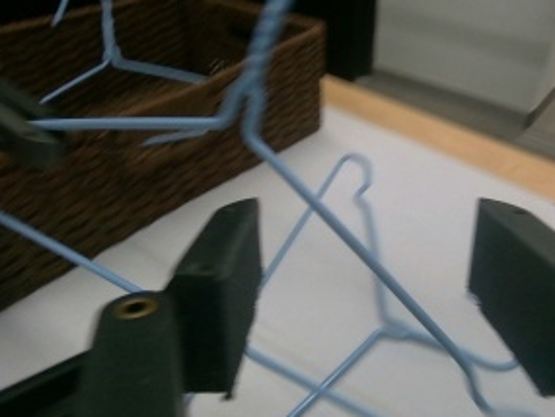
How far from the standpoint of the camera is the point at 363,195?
41.0 cm

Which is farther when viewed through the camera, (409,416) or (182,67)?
(182,67)

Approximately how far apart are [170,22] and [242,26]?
4.88 inches

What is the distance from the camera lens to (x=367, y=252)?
1.122 ft

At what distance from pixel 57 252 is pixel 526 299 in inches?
13.85

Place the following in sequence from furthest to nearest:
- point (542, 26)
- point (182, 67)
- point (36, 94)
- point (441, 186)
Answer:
point (542, 26) → point (182, 67) → point (36, 94) → point (441, 186)

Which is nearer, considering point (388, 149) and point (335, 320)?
point (335, 320)

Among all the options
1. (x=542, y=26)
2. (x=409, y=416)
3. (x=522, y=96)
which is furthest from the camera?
(x=522, y=96)

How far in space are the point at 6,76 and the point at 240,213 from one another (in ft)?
1.697

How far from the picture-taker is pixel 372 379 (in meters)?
0.271

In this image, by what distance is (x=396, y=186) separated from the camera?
1.364 ft

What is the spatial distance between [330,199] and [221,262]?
1.121ft

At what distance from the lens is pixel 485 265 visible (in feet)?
0.305

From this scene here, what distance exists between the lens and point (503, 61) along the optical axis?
1.522 metres

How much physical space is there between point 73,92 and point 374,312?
0.461 m

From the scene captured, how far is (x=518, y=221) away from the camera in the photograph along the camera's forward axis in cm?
8.6

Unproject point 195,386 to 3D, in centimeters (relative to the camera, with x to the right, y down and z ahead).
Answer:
(-1.4, 3.1, 7.6)

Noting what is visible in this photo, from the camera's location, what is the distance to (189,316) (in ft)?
0.237

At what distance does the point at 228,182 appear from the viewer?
442mm

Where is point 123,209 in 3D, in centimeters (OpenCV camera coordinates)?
(-12.9, 0.1, 37.7)

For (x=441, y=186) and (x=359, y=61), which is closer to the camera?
(x=441, y=186)

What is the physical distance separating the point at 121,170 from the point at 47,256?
86 mm

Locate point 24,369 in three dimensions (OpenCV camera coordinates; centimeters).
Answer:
(-16.9, 10.8, 30.5)
